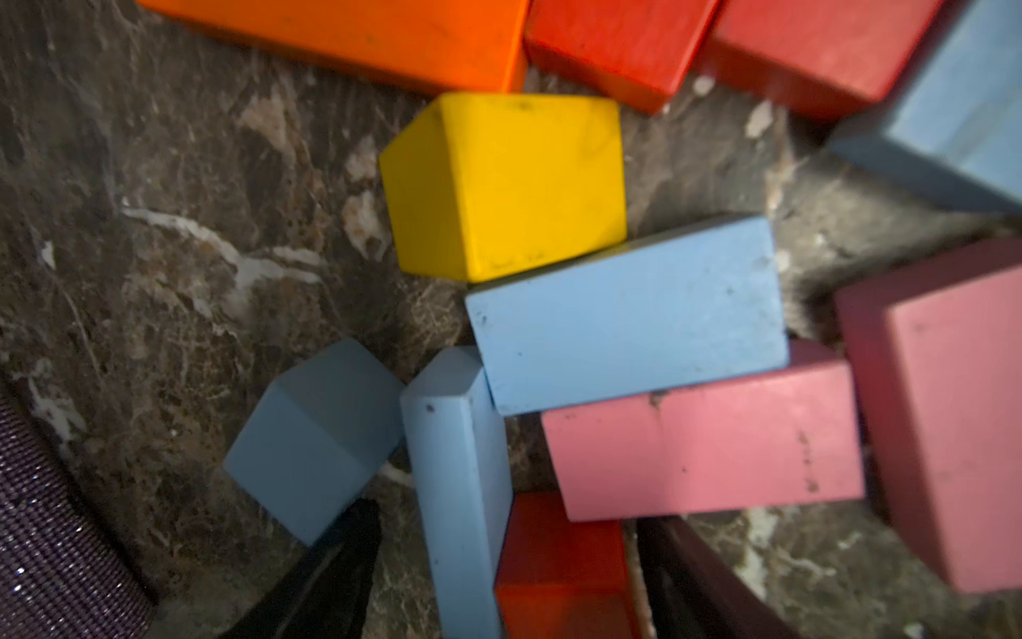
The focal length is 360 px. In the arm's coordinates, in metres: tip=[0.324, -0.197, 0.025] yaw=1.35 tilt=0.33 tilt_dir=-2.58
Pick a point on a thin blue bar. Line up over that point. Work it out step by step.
Thin blue bar: pixel (459, 469)
Going straight down, the gripper lands at: (502, 513)
Error right in the picture ~ -0.005 m
Error up in the picture ~ 0.026 m
Picture right, in the arm's axes = (cos(yaw), sin(yaw)) = (cos(1.35), sin(1.35)) = (0.219, 0.976)
Picture up, in the arm's axes = (-sin(yaw), cos(yaw)) = (-0.976, 0.219)
Move = error right * picture right + error up * picture up = -0.005 * (0.219, 0.976) + 0.026 * (-0.976, 0.219) = (-0.026, 0.001) m
Goal = tip + move = (0.324, -0.197) + (-0.026, 0.001) = (0.298, -0.196) m
Length of the move = sqrt((-0.026)**2 + 0.001**2) = 0.026 m
Lined up to begin with (within 0.02 m)? 0.026 >= 0.02, so no
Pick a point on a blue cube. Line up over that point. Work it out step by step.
Blue cube: pixel (315, 437)
Going straight down, the gripper lands at: (502, 513)
Error right in the picture ~ -0.036 m
Error up in the picture ~ 0.029 m
Picture right, in the arm's axes = (cos(yaw), sin(yaw)) = (cos(1.35), sin(1.35)) = (0.219, 0.976)
Picture up, in the arm's axes = (-sin(yaw), cos(yaw)) = (-0.976, 0.219)
Move = error right * picture right + error up * picture up = -0.036 * (0.219, 0.976) + 0.029 * (-0.976, 0.219) = (-0.036, -0.029) m
Goal = tip + move = (0.324, -0.197) + (-0.036, -0.029) = (0.288, -0.226) m
Length of the move = sqrt((-0.036)**2 + (-0.029)**2) = 0.046 m
Lined up to begin with (within 0.02 m)? 0.046 >= 0.02, so no
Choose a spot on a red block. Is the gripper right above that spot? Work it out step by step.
Red block: pixel (557, 571)
Going straight down, the gripper lands at: (502, 513)
Error right in the picture ~ 0.016 m
Error up in the picture ~ 0.003 m
Picture right, in the arm's axes = (cos(yaw), sin(yaw)) = (cos(1.35), sin(1.35)) = (0.219, 0.976)
Picture up, in the arm's axes = (-sin(yaw), cos(yaw)) = (-0.976, 0.219)
Move = error right * picture right + error up * picture up = 0.016 * (0.219, 0.976) + 0.003 * (-0.976, 0.219) = (0.001, 0.016) m
Goal = tip + move = (0.324, -0.197) + (0.001, 0.016) = (0.325, -0.181) m
Length of the move = sqrt(0.001**2 + 0.016**2) = 0.016 m
Lined up (within 0.02 m)? 0.016 < 0.02, so yes
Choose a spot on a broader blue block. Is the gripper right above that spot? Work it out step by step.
Broader blue block: pixel (629, 326)
Going straight down, the gripper lands at: (502, 513)
Error right in the picture ~ 0.027 m
Error up in the picture ~ 0.052 m
Picture right, in the arm's axes = (cos(yaw), sin(yaw)) = (cos(1.35), sin(1.35)) = (0.219, 0.976)
Picture up, in the arm's axes = (-sin(yaw), cos(yaw)) = (-0.976, 0.219)
Move = error right * picture right + error up * picture up = 0.027 * (0.219, 0.976) + 0.052 * (-0.976, 0.219) = (-0.045, 0.038) m
Goal = tip + move = (0.324, -0.197) + (-0.045, 0.038) = (0.279, -0.159) m
Length of the move = sqrt((-0.045)**2 + 0.038**2) = 0.059 m
Lined up (within 0.02 m)? 0.059 >= 0.02, so no
